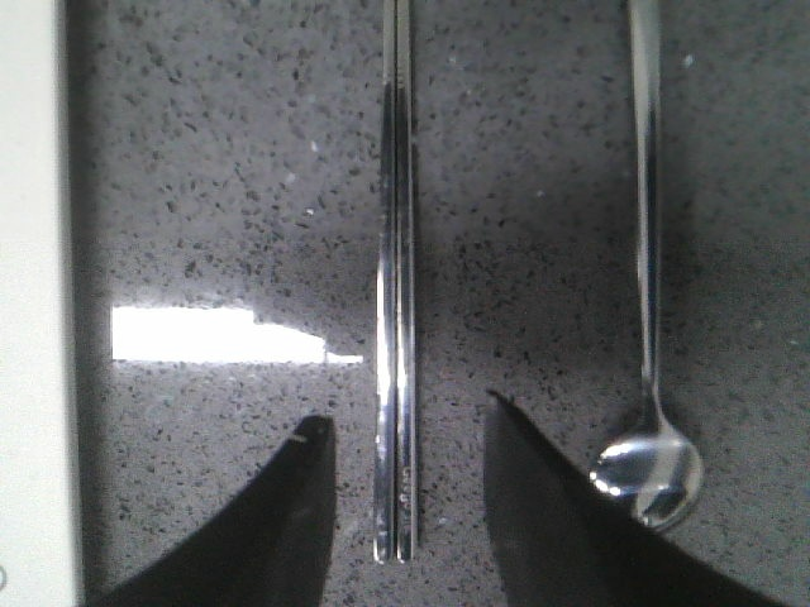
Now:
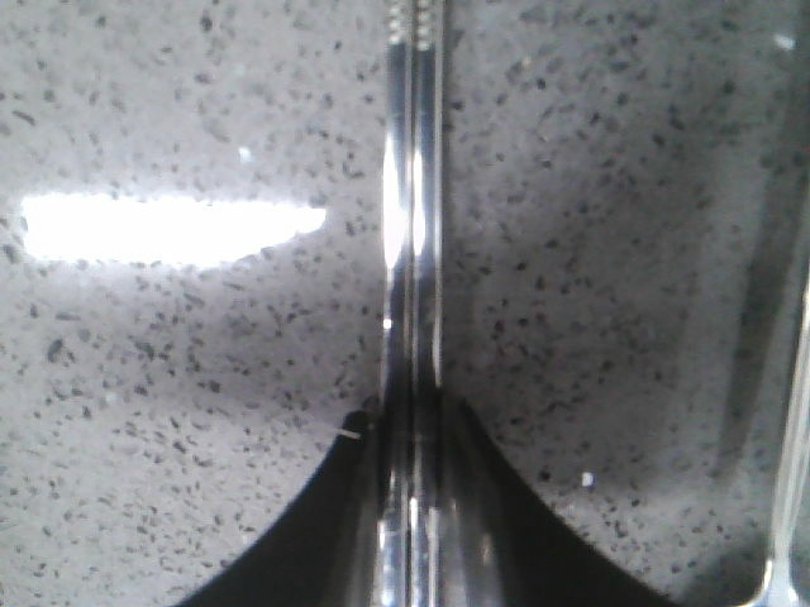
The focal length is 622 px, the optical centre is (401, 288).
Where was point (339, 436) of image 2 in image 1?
on the gripper
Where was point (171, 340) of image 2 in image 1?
[262, 261]
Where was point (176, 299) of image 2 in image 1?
[267, 234]
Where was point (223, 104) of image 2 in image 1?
[302, 117]
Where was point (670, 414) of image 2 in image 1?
[574, 306]
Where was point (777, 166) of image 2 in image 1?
[615, 147]
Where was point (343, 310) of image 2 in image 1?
[368, 240]
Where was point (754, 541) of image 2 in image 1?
[644, 402]
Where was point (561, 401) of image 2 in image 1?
[504, 299]
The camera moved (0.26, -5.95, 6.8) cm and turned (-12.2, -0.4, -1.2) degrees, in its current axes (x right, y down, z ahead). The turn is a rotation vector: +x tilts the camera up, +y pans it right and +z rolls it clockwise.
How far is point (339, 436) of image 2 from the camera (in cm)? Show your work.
Same point in image 1: it moves with the camera, so can't triangulate
Estimated depth ~ 10.2 cm
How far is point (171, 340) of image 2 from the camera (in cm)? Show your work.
Same point in image 1: (262, 261)
Lens distortion: small
Corrected for the turn = (262, 261) rotated by (12.2, 0.4, 1.2) degrees = (264, 122)
Parallax in y = 122 - 340 = -218 px
Pixels from centre = 122 - 288 = -166 px
Depth = (focal length * move down - pixels from centre * move ahead) / parallax = (622 * (-5.95) - (-166) * 6.8) / (-218) = (-3700.9 - (-1128.8)) / (-218) = -2572.1 / (-218) = 11.8 cm
